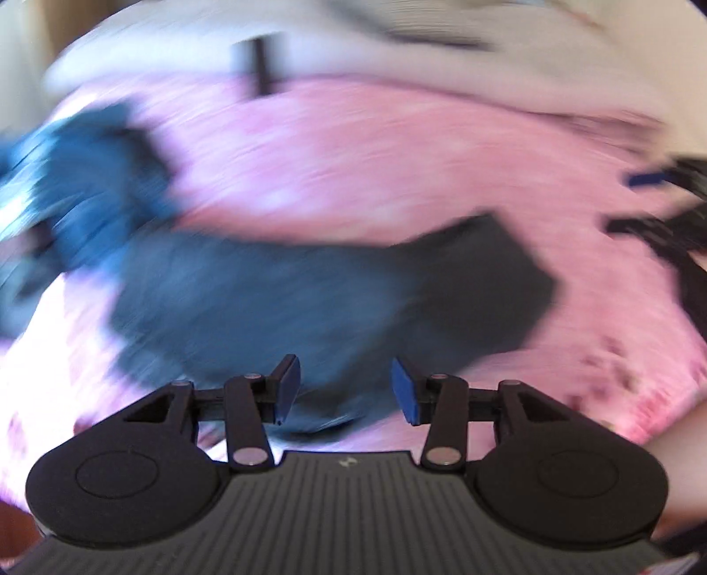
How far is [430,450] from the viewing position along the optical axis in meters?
0.065

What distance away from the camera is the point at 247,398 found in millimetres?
91

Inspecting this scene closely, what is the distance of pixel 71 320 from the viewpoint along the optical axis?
0.279m

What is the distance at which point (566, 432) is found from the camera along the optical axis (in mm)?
60

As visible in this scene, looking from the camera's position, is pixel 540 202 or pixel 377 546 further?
pixel 540 202

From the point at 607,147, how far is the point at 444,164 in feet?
2.098

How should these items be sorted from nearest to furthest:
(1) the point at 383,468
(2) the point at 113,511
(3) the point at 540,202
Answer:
(2) the point at 113,511, (1) the point at 383,468, (3) the point at 540,202

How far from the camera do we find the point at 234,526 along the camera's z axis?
4.2 cm

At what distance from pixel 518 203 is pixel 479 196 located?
74 mm

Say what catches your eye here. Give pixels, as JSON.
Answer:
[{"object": "pink patterned cover", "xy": [376, 168]}, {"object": "dark grey-blue garment", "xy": [318, 301]}]

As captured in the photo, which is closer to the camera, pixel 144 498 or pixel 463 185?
pixel 144 498

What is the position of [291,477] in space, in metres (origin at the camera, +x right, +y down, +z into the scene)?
(-0.012, 0.037, 0.057)

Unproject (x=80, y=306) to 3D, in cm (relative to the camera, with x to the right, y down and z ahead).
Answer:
(-31.5, 1.7, 28.9)

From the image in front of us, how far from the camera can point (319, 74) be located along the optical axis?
61.3cm

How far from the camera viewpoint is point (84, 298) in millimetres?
294

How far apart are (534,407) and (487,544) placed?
57 mm

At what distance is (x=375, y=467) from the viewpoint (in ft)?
0.198

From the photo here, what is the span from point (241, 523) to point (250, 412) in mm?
41
